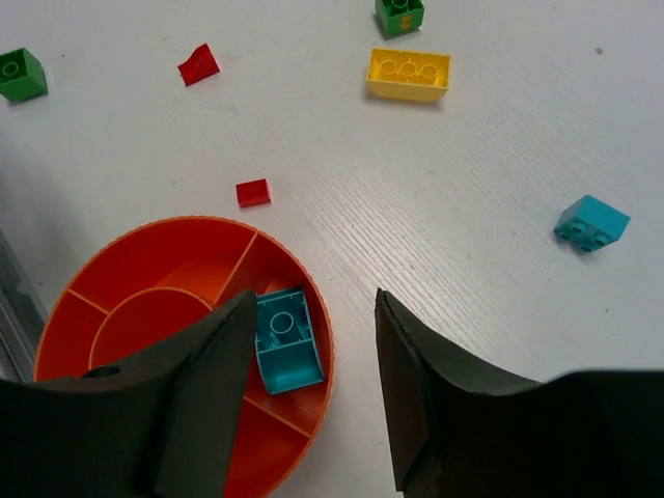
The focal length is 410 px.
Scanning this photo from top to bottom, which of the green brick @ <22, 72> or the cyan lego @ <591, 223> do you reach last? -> The cyan lego
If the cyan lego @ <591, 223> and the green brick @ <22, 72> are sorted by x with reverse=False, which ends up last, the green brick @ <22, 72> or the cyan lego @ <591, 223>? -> The cyan lego
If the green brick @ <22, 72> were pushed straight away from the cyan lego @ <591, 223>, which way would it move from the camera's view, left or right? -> Left
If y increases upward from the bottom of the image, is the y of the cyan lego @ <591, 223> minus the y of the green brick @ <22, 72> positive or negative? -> Negative
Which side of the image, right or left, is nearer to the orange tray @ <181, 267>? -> Left
